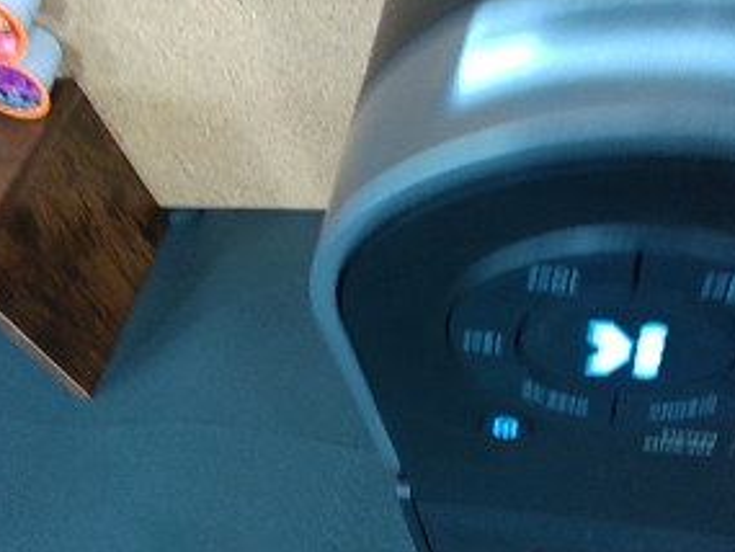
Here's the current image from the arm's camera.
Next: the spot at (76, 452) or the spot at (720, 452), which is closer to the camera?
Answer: The spot at (720, 452), I think.
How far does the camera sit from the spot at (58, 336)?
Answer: I'd say 0.553 metres.
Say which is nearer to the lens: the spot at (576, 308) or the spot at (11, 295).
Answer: That's the spot at (576, 308).
